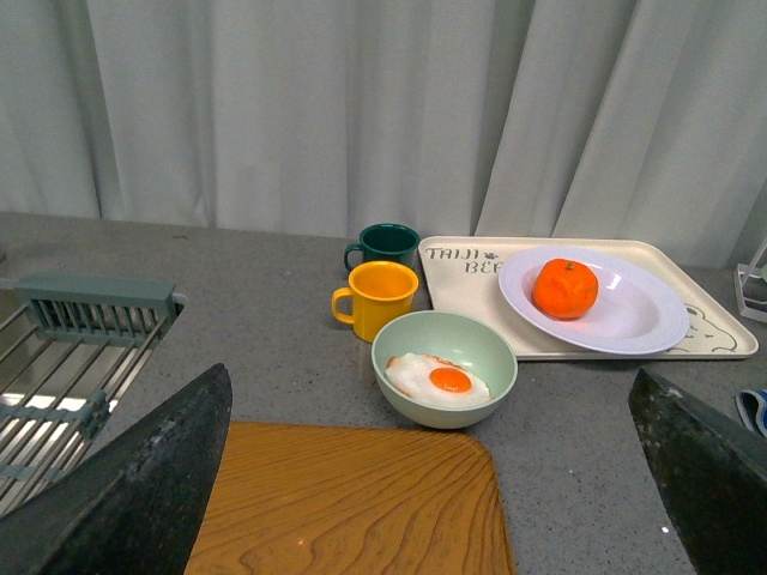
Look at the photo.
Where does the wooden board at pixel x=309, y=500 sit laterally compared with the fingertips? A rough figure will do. 3 inches to the left
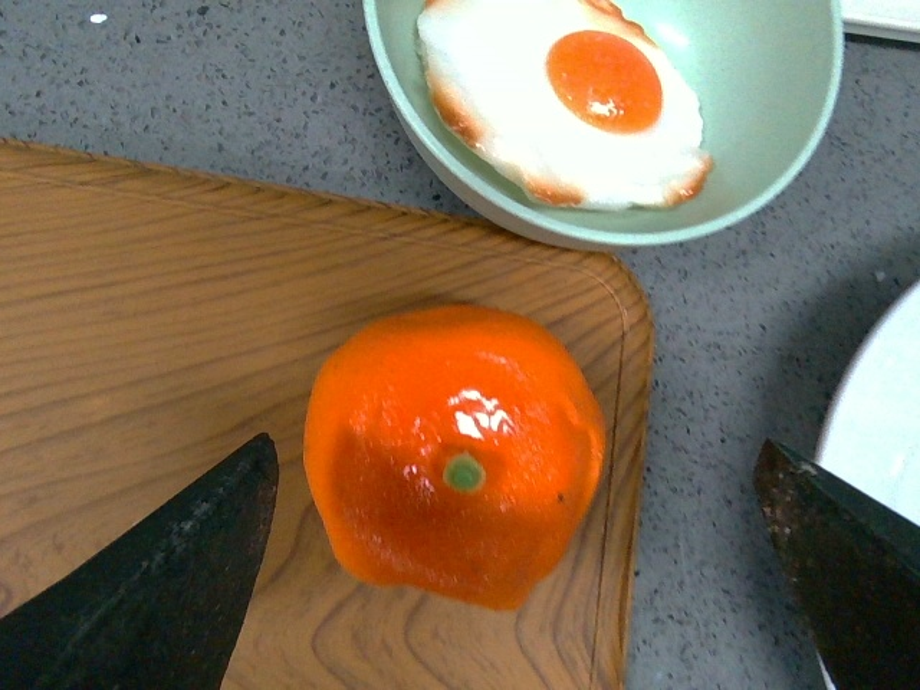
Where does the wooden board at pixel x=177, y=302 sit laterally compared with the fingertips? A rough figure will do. 4 inches to the left
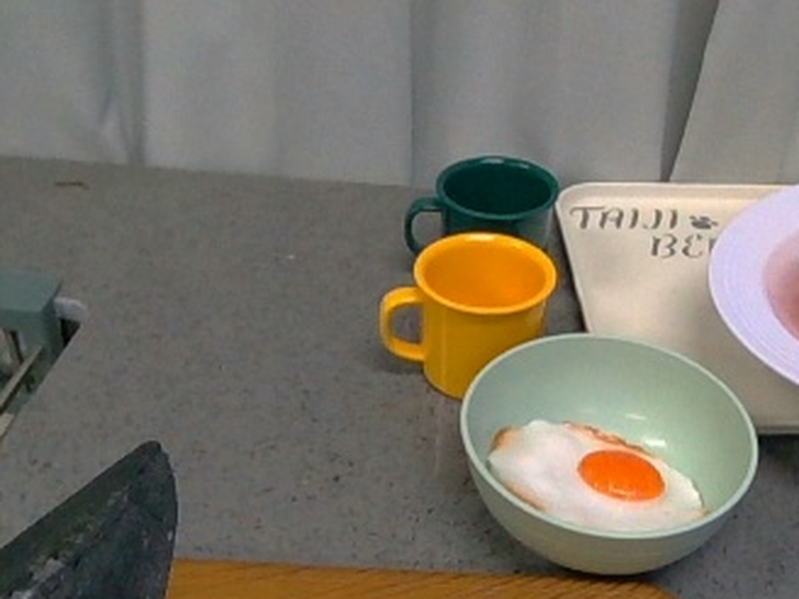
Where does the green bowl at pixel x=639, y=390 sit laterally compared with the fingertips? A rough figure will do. 3 inches to the right
